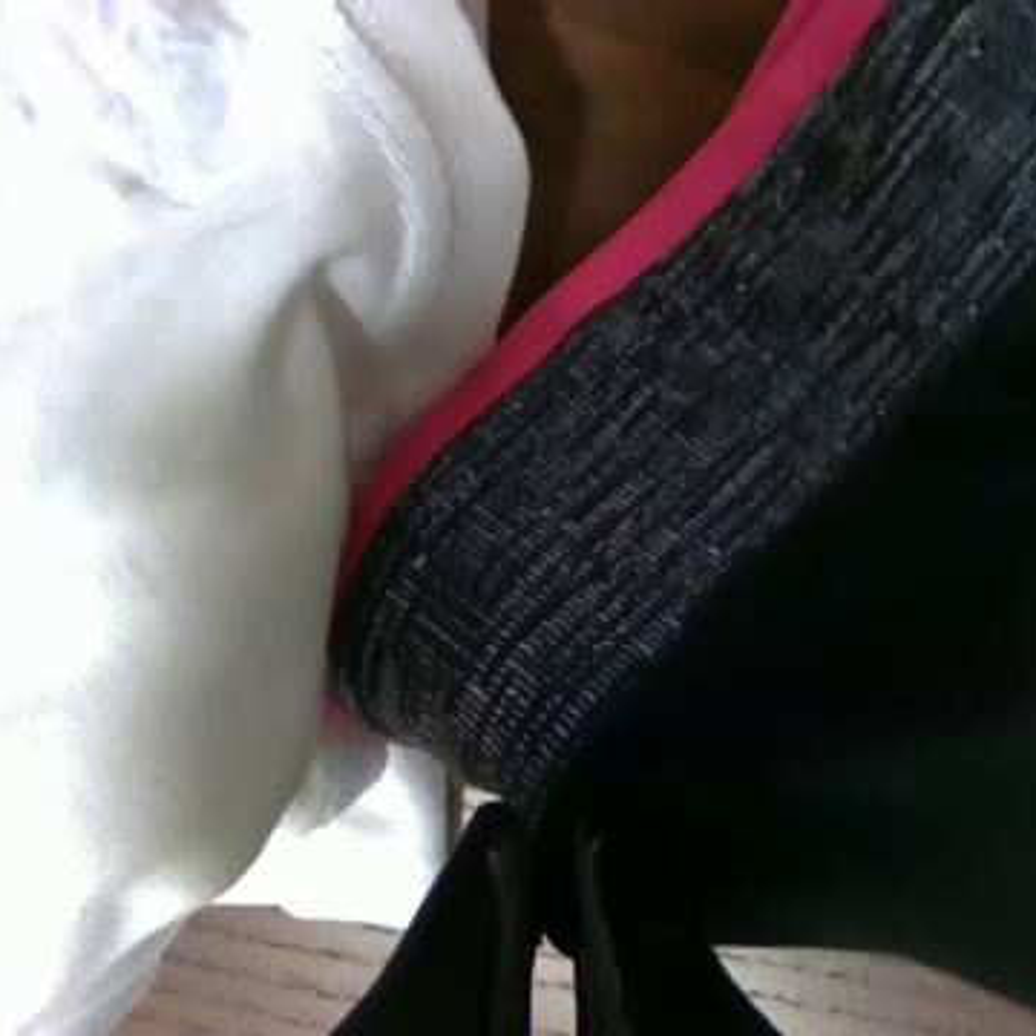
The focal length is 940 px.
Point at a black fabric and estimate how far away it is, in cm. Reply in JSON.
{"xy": [697, 412], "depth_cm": 12.8}
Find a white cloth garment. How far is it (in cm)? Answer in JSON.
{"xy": [70, 248], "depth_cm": 9.7}
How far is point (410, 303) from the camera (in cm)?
11.4
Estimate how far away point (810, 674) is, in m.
0.153
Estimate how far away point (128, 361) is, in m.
0.098
